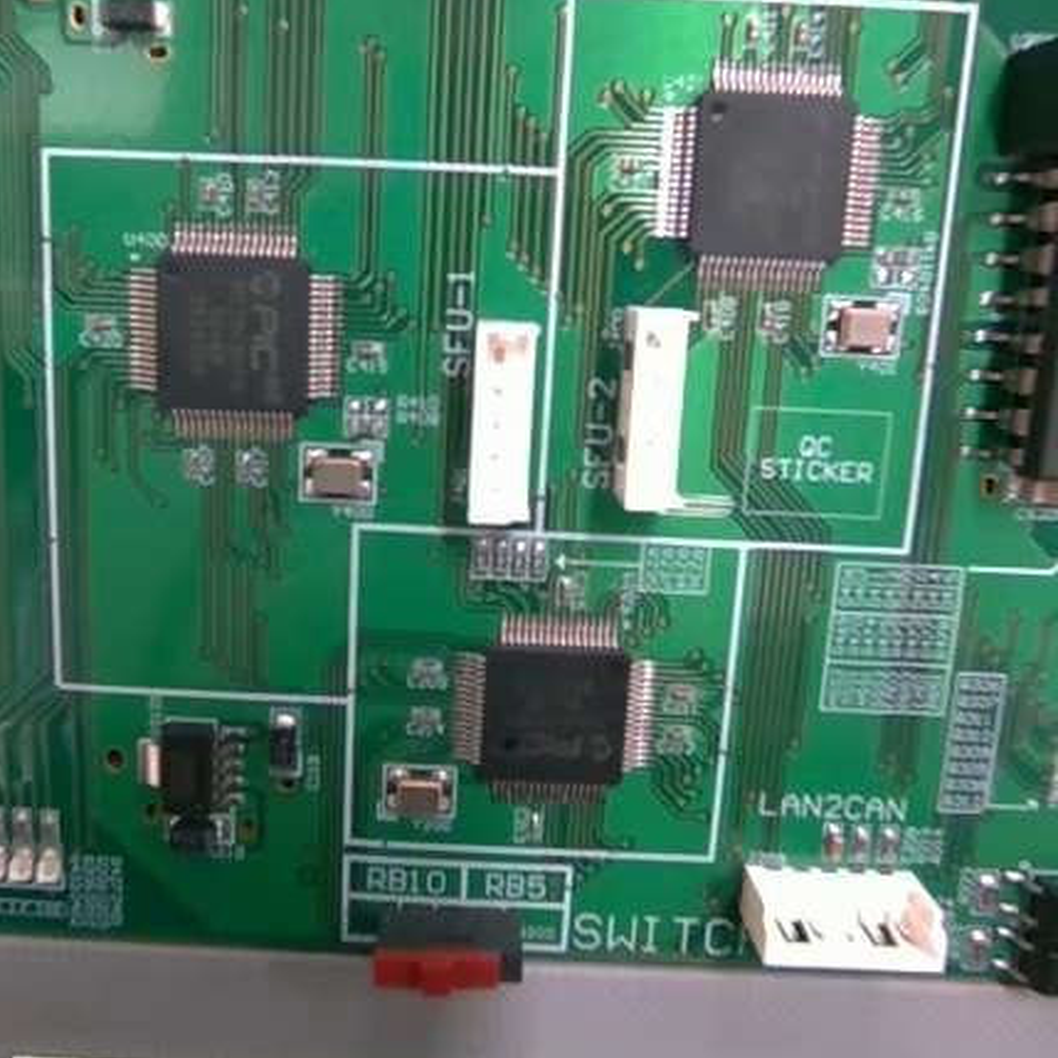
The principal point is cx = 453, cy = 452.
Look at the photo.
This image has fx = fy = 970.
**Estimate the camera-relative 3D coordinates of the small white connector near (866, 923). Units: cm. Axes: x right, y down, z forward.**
2.9, 3.3, 6.7

